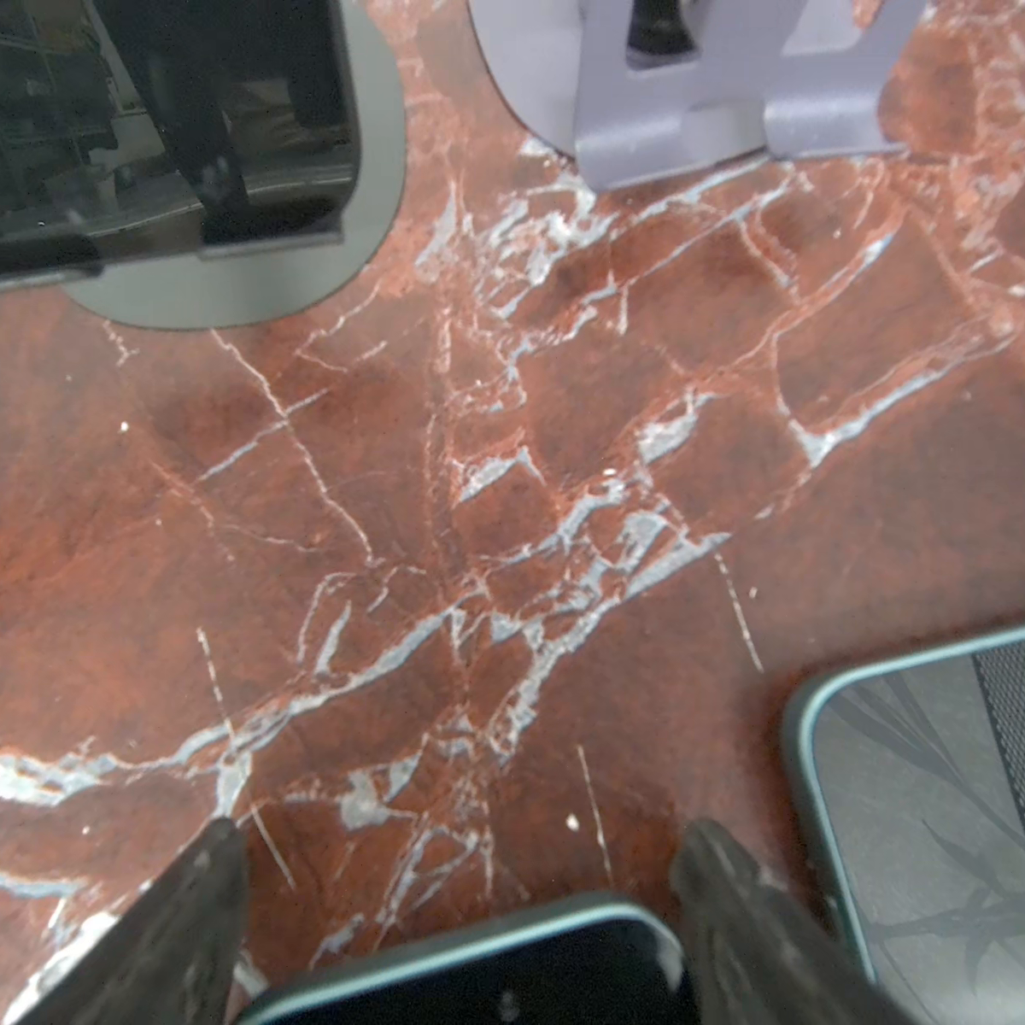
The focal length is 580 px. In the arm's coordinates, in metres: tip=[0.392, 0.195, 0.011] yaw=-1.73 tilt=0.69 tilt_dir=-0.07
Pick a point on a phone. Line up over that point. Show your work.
Phone: at (481, 972)
Spot straight below the gripper: (449, 838)
Offset right in the image ≈ 0.006 m
Offset up in the image ≈ -0.016 m
Image right, in the arm's axes = (cos(yaw), sin(yaw)) = (cos(-1.73), sin(-1.73)) = (-0.159, -0.987)
Image up, in the arm's axes = (-sin(yaw), cos(yaw)) = (0.987, -0.159)
Move = offset right * image right + offset up * image up = 0.006 * (-0.159, -0.987) + (-0.016) * (0.987, -0.159) = (-0.017, -0.003) m
Goal = tip + move = (0.392, 0.195) + (-0.017, -0.003) = (0.375, 0.192) m
Length of the move = sqrt((-0.017)^2 + (-0.003)^2) = 0.017 m
Already lined up (within 0.02 m)? 0.017 < 0.02, so yes
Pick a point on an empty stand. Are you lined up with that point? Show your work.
Empty stand: at (677, 133)
Spot straight below the gripper: (449, 838)
Offset right in the image ≈ 0.045 m
Offset up in the image ≈ 0.118 m
Image right, in the arm's axes = (cos(yaw), sin(yaw)) = (cos(-1.73), sin(-1.73)) = (-0.159, -0.987)
Image up, in the arm's axes = (-sin(yaw), cos(yaw)) = (0.987, -0.159)
Move = offset right * image right + offset up * image up = 0.045 * (-0.159, -0.987) + 0.118 * (0.987, -0.159) = (0.109, -0.063) m
Goal = tip + move = (0.392, 0.195) + (0.109, -0.063) = (0.501, 0.132) m
Length of the move = sqrt(0.109^2 + (-0.063)^2) = 0.126 m
Lined up (within 0.02 m)? 0.126 >= 0.02, so no
